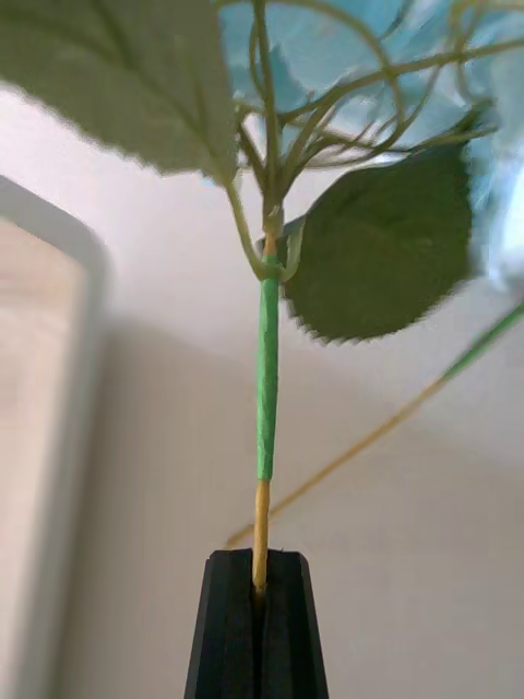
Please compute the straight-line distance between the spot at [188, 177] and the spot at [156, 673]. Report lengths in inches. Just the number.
10.7
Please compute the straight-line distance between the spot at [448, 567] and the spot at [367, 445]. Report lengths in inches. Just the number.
2.7
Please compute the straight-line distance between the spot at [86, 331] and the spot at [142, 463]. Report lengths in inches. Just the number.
3.0
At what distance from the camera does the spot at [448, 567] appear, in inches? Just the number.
8.0
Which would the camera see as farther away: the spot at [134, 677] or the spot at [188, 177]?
spot at [188, 177]
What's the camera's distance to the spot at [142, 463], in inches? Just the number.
9.1
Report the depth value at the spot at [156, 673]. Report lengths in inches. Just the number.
8.4
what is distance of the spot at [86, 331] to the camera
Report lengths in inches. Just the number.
8.4
